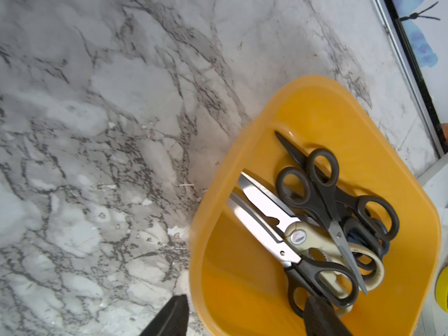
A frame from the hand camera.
Work out how far the scissors at 324,205 is from the camera's viewpoint. Use mm. 174
Fingertips to the cream-handled kitchen shears at 297,237: how far? Use mm. 89
What lateral correction lines the TCP up with the scissors at 324,205? Use mm. Count right as positive. 66
